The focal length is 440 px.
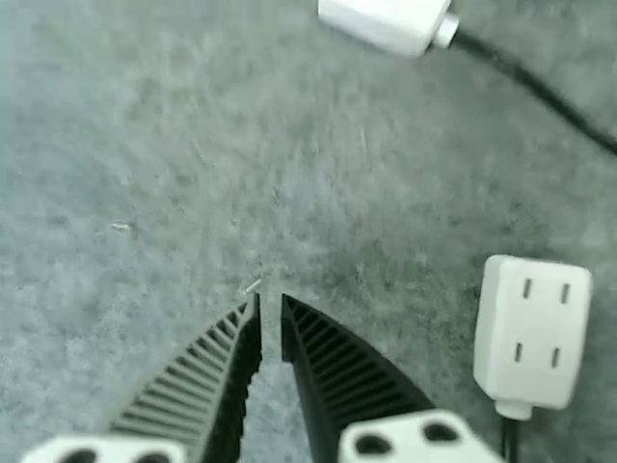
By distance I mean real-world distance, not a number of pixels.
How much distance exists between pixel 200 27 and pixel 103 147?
59mm

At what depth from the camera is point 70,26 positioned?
0.18m

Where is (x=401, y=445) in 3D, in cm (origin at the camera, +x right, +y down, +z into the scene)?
(1.6, 3.4, 7.0)

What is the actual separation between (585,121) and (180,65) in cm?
15.1

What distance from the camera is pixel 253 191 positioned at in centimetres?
16.1

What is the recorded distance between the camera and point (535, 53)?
16.2cm

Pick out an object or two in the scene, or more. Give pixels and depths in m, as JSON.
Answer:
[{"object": "white outlet", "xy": [536, 333], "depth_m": 0.132}]

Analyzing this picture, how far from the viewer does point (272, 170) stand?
6.35 inches

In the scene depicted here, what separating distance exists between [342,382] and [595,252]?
4.56 inches

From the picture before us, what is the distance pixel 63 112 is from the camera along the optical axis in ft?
0.56

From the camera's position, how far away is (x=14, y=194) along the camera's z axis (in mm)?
168

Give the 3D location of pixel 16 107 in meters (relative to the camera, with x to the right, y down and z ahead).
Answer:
(-0.110, -0.047, 0.172)

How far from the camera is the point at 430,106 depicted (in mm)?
161

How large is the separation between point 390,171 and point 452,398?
81 mm

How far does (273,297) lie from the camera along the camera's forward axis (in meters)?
0.16
